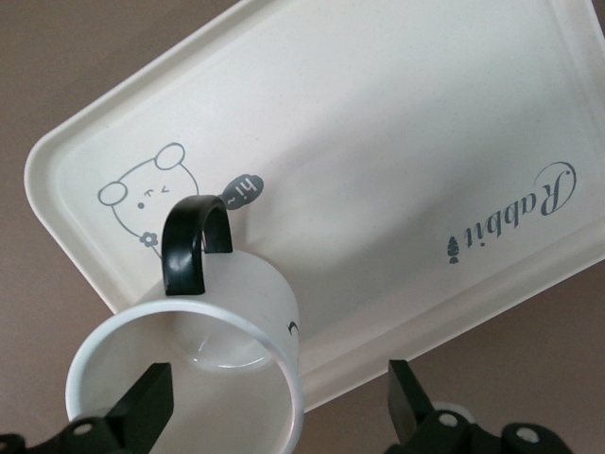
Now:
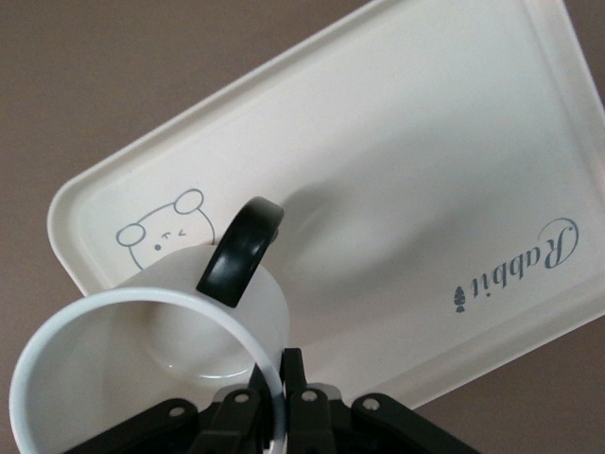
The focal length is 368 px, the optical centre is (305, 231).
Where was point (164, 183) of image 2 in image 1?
[143, 138]
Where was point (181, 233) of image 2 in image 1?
[164, 189]
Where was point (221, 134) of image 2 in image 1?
[200, 83]
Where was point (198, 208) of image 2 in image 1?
[180, 163]
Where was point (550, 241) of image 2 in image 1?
[547, 187]
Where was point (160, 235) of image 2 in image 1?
[142, 193]
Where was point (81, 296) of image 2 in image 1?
[67, 259]
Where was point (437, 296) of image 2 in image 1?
[430, 247]
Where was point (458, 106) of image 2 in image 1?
[450, 43]
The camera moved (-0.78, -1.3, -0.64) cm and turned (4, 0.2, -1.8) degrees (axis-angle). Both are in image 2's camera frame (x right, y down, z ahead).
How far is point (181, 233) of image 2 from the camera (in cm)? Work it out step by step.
Match in image 1: (164, 189)
Lens distortion: small
With the camera's turn undone = (164, 189) rotated by (-4, -0.2, 1.8) degrees = (164, 210)
Disparity in y = 210 - 233 = -23 px
Pixels from centre = 210 - 231 = -21 px
Depth = (focal length · move down - pixels from centre · move ahead) / disparity = (368 · (-1.3) - (-21) · (-0.64)) / (-23) = (-478.4 - 13.44) / (-23) = -491.84 / (-23) = 21.4 cm
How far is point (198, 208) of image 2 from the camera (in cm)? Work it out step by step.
Match in image 1: (180, 163)
Lens distortion: small
With the camera's turn undone = (180, 163) rotated by (-4, -0.2, 1.8) degrees = (182, 185)
Disparity in y = 185 - 208 = -23 px
Pixels from centre = 185 - 231 = -46 px
Depth = (focal length · move down - pixels from centre · move ahead) / disparity = (368 · (-1.3) - (-46) · (-0.64)) / (-23) = (-478.4 - 29.44) / (-23) = -507.84 / (-23) = 22.1 cm
